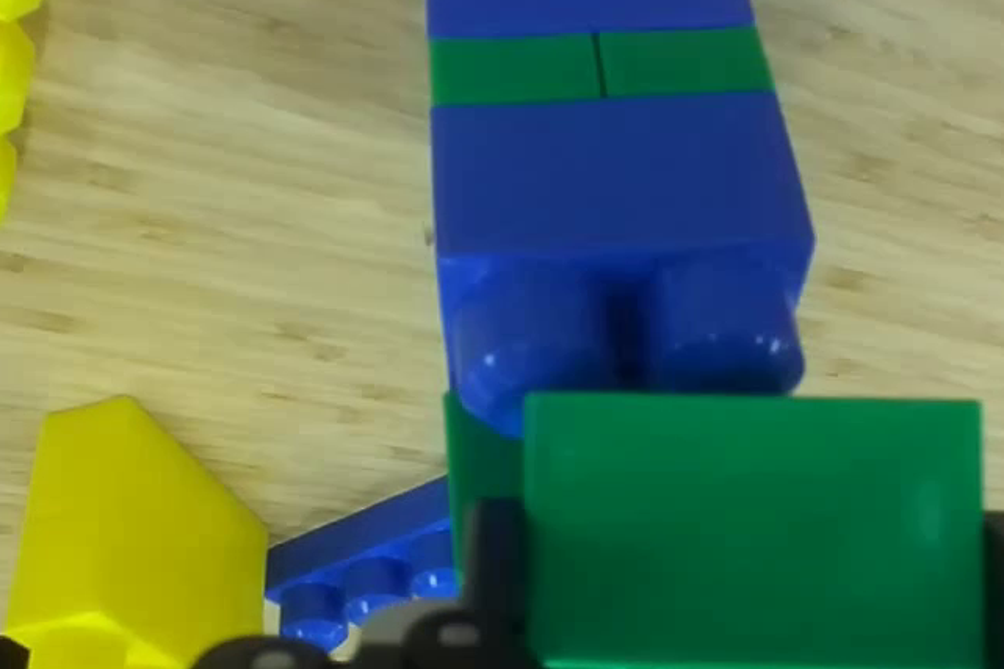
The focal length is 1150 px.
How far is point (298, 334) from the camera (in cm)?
35.0
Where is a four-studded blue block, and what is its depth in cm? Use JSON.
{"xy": [365, 564], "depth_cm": 42.8}
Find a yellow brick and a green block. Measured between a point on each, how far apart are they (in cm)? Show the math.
Yellow brick: pixel (135, 596), depth ≈ 34.3 cm
Green block: pixel (664, 63), depth ≈ 21.1 cm
Difference across the image ≈ 18.6 cm
Depth difference = 34.3 - 21.1 = 13.2 cm
Straight-line distance = √(difference across the image² + depth difference²) = √(18.6² + 13.2²) = 22.8 cm
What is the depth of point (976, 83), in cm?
28.7
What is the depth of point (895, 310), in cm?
36.2
